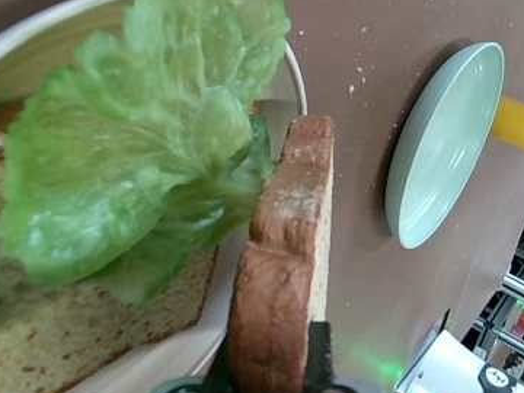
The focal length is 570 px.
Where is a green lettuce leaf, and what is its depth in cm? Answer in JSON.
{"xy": [140, 122], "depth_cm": 14.7}
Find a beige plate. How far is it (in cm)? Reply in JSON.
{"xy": [2, 72], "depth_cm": 16.1}
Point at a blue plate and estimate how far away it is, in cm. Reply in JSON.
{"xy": [447, 125], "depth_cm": 53.7}
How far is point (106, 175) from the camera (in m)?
0.145
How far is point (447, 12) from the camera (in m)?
0.445
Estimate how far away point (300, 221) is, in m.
0.131
